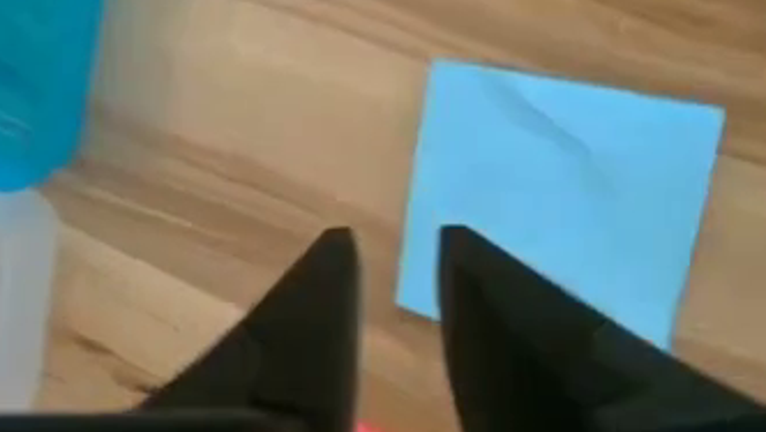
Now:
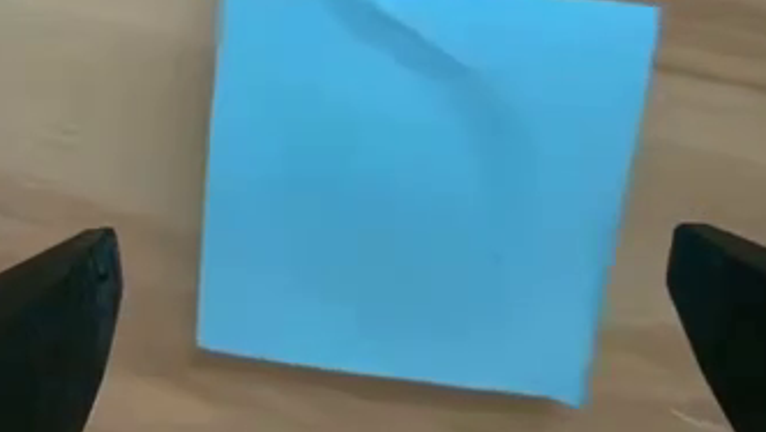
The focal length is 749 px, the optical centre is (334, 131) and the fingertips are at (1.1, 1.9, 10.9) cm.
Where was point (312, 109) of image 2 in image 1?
[479, 162]
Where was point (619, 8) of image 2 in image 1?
[695, 108]
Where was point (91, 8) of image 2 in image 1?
[354, 84]
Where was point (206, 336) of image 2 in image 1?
[401, 299]
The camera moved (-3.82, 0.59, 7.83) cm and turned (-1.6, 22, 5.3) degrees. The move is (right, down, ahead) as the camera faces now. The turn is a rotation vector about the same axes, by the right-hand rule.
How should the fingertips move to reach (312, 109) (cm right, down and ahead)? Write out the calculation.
In image 1: (479, 162)
Lens distortion: small
With the camera's turn undone = (479, 162) rotated by (1.6, -22, -5.3) degrees = (189, 141)
Parallax in x = 189 - 312 = -123 px
Pixels from centre = 189 - 334 = -145 px
Depth = (focal length * move right - pixels from centre * move ahead) / parallax = (749 * (-3.82) - (-145) * 7.83) / (-123) = (-2861.18 - (-1135.35)) / (-123) = -1725.83 / (-123) = 14.0 cm
Right of the camera = (x - centre x) * depth / focal length = (312 - 334) * 14.0 / 749 = -0.4 cm
Down from the camera = (y - centre y) * depth / focal length = (109 - 131) * 14.0 / 749 = -0.4 cm
From the fingertips = (right, down, depth) - fingertips = (-0.4, -0.4, 14.0) - (1.1, 1.9, 10.9) = (-1.5, -2.3, 3.1) cm
Would closing now pinch that exact spot? no
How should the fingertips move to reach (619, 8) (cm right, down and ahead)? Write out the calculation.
In image 1: (695, 108)
Lens distortion: small
With the camera's turn undone = (695, 108) rotated by (1.6, -22, -5.3) degrees = (379, 73)
Parallax in x = 379 - 619 = -240 px
Pixels from centre = 379 - 334 = 45 px
Depth = (focal length * move right - pixels from centre * move ahead) / parallax = (749 * (-3.82) - 45 * 7.83) / (-240) = (-2861.18 - 352.35) / (-240) = -3213.53 / (-240) = 13.4 cm
Right of the camera = (x - centre x) * depth / focal length = (619 - 334) * 13.4 / 749 = 5.1 cm
Down from the camera = (y - centre y) * depth / focal length = (8 - 131) * 13.4 / 749 = -2.2 cm
From the fingertips = (right, down, depth) - fingertips = (5.1, -2.2, 13.4) - (1.1, 1.9, 10.9) = (4.0, -4.1, 2.5) cm
Would closing now pinch that exact spot? no
